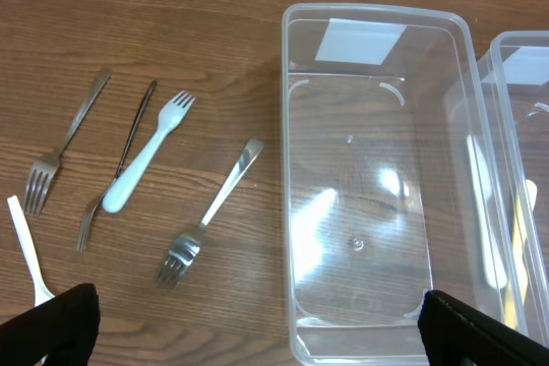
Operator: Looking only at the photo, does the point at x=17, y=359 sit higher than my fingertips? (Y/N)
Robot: N.
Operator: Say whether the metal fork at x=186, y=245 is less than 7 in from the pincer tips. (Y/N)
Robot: N
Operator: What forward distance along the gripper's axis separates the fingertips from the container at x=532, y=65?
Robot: 13 in in the pointing direction.
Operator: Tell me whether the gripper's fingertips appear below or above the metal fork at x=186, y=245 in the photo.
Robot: In the photo, the gripper's fingertips are below the metal fork at x=186, y=245.
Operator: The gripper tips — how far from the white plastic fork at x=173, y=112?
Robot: About 12 in from the white plastic fork at x=173, y=112.
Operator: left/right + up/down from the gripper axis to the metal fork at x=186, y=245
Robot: The alignment correction needed for the metal fork at x=186, y=245 in gripper coordinates is 3 in left and 5 in down.
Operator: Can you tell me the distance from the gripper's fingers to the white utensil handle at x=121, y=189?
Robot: The fingertips are 11 in from the white utensil handle at x=121, y=189.
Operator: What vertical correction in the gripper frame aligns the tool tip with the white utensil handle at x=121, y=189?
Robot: For the arm to point straight at the white utensil handle at x=121, y=189, its up/down shift in the gripper frame is 3 in down.
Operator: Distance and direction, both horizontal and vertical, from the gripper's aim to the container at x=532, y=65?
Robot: 12 in right and 1 in up should do it.
